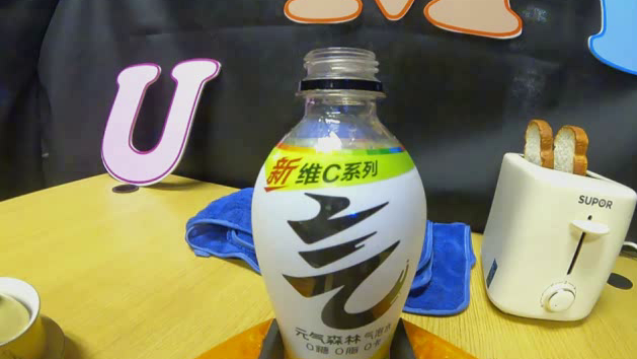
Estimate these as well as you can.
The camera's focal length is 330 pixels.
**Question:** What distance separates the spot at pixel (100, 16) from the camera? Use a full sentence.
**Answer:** The spot at pixel (100, 16) appears at a camera distance of 50.3 cm.

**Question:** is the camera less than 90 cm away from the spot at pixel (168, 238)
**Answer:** Yes.

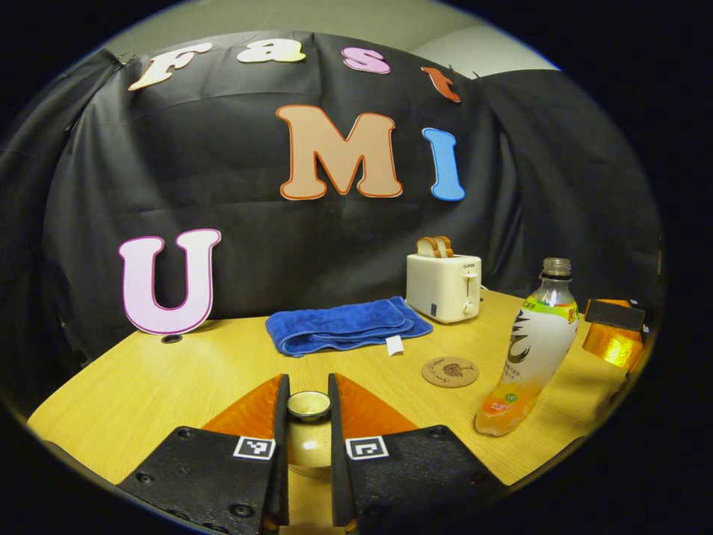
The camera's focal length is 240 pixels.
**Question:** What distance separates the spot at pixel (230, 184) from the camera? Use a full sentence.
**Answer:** The spot at pixel (230, 184) appears at a camera distance of 48.4 cm.

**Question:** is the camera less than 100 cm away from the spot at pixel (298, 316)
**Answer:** Yes.

